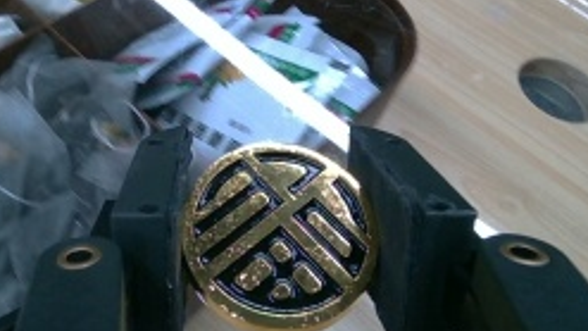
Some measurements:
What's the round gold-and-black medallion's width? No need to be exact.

3cm.

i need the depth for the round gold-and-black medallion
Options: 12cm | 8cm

8cm

